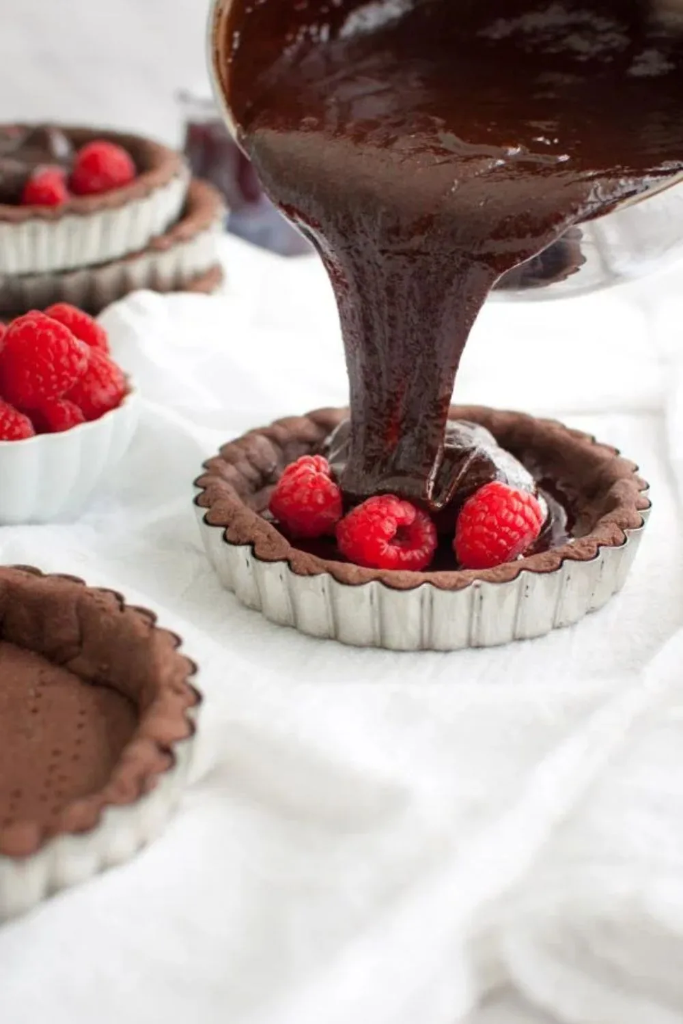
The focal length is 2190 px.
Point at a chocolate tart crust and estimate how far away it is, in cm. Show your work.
Pixel: (518, 433)
Edges: (196, 498), (644, 491)
Span in the image = sqrt((644 - 196)^2 + (498 - 491)^2) = 448 px
Real span: about 10.6 cm
Distance from the camera = focal length * real span / span in the image = 2190 * 10.6 / 448 = 51.8 cm
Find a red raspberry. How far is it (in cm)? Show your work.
Pixel: (388, 534)
Edges: (337, 530), (437, 541)
Span in the image = sqrt((437 - 337)^2 + (541 - 530)^2) = 101 px
Real span: about 2.2 cm
Distance from the camera = focal length * real span / span in the image = 2190 * 2.2 / 101 = 47.7 cm
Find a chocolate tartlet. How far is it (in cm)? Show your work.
Pixel: (435, 591)
Edges: (208, 545), (635, 542)
Span in the image = sqrt((635 - 208)^2 + (545 - 542)^2) = 427 px
Real span: about 9.3 cm
Distance from the camera = focal length * real span / span in the image = 2190 * 9.3 / 427 = 47.7 cm
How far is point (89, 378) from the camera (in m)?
0.52
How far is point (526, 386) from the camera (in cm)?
60.3
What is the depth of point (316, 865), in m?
0.41
